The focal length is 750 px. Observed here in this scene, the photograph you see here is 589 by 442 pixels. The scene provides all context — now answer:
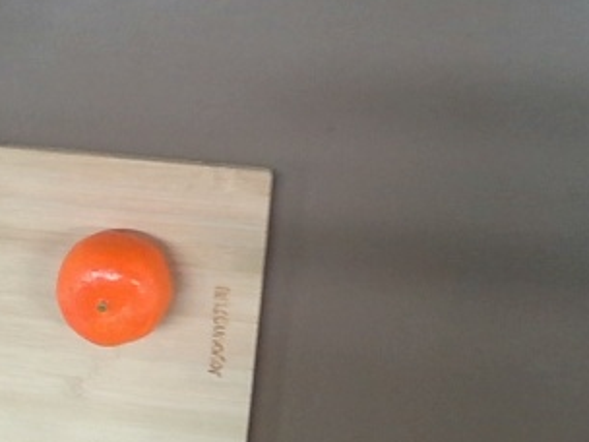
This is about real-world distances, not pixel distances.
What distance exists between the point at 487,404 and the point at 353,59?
0.881 ft

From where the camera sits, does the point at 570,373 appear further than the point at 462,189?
Yes

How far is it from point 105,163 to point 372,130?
18.1cm

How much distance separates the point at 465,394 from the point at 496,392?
0.022m

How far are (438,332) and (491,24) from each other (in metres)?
0.213

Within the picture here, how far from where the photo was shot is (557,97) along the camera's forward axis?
0.507 metres

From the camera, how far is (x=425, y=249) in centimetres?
53.3

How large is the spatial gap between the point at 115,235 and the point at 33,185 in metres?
0.070

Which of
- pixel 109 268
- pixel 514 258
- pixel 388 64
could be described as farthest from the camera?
pixel 514 258

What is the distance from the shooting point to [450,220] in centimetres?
52.8

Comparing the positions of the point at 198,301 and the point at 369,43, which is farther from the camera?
the point at 198,301

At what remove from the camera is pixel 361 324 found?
1.797ft

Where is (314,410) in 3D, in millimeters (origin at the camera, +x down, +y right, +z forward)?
(140, 14, 566)

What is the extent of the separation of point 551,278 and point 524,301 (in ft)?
0.079

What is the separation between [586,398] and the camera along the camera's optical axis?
22.31 inches

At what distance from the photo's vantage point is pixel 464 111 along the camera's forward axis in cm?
50.7

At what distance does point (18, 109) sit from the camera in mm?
498

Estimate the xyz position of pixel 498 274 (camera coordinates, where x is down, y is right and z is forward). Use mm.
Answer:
(37, 140, 539)

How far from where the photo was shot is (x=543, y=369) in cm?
56.0

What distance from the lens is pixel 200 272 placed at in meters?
0.522

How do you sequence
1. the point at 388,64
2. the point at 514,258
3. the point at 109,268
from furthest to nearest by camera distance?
the point at 514,258, the point at 388,64, the point at 109,268

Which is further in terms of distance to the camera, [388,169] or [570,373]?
[570,373]

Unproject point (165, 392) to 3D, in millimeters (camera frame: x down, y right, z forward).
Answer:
(127, -96, 549)
